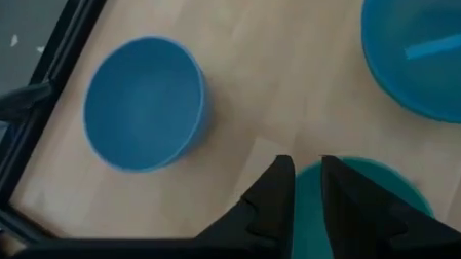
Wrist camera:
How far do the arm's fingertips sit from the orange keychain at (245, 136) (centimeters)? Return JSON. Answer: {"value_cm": null}
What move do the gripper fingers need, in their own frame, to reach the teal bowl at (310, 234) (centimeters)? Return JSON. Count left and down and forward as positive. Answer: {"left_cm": -2.0, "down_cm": 17.0, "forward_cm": 17.3}
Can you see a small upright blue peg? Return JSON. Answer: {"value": false}
